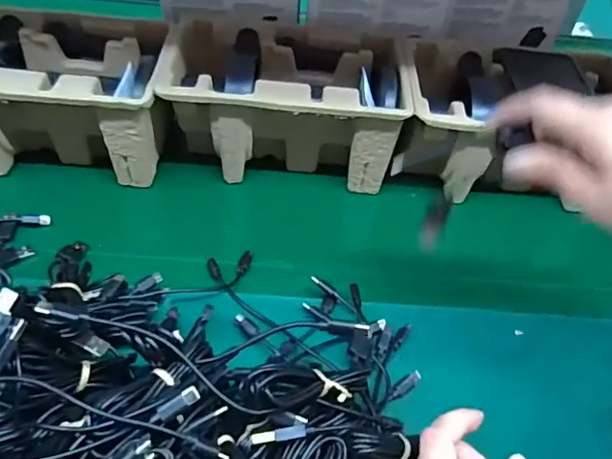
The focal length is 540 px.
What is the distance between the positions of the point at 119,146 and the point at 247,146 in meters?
0.116

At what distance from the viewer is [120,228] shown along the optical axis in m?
0.567

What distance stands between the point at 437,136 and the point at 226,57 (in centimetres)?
23.1

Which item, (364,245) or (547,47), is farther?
(547,47)

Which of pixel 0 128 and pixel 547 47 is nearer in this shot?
pixel 0 128

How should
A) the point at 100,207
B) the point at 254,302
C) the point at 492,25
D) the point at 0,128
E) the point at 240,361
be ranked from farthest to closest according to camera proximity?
the point at 492,25
the point at 100,207
the point at 0,128
the point at 254,302
the point at 240,361

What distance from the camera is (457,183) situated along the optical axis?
53.3cm

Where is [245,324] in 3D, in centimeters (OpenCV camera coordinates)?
(-4.7, 7.4, 41.7)

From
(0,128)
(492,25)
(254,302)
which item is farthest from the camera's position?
(492,25)

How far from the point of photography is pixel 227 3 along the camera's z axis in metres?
0.591

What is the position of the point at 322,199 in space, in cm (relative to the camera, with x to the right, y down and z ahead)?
(1.8, -3.1, 56.9)

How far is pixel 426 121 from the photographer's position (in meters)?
0.463

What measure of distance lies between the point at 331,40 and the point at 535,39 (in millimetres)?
266

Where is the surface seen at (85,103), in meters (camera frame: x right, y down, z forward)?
(-0.181, -0.104, 0.443)

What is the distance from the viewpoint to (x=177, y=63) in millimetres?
499

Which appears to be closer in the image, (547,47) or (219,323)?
(219,323)

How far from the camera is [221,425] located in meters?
0.323

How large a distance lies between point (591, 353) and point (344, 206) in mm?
262

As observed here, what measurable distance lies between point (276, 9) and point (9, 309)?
0.429 meters

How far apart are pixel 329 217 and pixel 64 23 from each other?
322mm

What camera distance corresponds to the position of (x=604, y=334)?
0.417m

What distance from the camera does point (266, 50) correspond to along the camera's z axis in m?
0.529

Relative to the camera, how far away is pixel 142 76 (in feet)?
1.555
